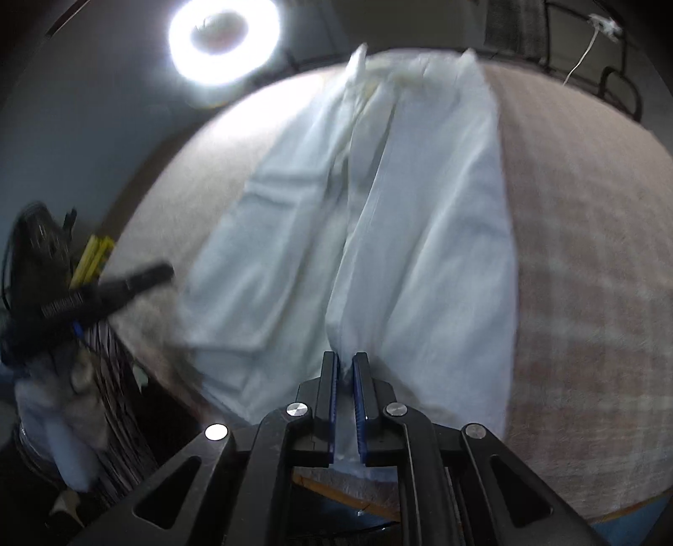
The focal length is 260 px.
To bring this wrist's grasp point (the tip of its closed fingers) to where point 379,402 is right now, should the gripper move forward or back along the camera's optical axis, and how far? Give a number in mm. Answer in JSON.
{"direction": "back", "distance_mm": 44}

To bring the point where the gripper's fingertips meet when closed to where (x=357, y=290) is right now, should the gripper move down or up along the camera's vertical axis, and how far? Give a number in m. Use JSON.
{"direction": "up", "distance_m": 0.037}

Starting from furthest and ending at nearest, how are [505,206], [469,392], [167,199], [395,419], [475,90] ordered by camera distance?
[167,199] > [475,90] > [505,206] > [469,392] > [395,419]

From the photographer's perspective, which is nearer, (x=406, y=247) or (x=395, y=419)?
(x=395, y=419)

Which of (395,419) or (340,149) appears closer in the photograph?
(395,419)

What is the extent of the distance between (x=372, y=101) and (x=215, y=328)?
28.6 cm

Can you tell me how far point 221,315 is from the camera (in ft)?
0.629

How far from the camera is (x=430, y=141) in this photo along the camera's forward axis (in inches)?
7.91

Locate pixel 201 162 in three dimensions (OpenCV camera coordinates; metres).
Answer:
(-0.258, -0.243, 0.397)

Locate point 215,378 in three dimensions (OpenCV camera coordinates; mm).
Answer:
(-92, 66, 171)

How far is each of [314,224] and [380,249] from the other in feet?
0.198

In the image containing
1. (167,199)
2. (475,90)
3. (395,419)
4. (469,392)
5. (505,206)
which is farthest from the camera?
(167,199)

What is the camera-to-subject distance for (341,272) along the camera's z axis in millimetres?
167

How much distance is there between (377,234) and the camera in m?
0.171

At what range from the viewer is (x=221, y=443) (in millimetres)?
63

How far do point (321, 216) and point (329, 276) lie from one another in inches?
2.20

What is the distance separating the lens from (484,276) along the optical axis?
0.143m

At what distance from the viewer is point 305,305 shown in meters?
0.173

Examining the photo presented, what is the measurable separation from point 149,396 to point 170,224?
0.249 meters

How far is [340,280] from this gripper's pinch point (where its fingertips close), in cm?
5.5

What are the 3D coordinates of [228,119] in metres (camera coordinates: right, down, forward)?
(-0.274, -0.428, 0.501)

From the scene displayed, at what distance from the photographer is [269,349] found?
6.56 inches

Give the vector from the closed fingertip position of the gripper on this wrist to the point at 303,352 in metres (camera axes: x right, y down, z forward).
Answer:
(-0.023, 0.003, 0.029)

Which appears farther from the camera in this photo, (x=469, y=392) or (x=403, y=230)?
(x=403, y=230)

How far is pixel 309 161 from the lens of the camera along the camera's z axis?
231 mm

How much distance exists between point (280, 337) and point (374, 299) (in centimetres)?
6.7

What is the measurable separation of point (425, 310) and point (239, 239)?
0.169m
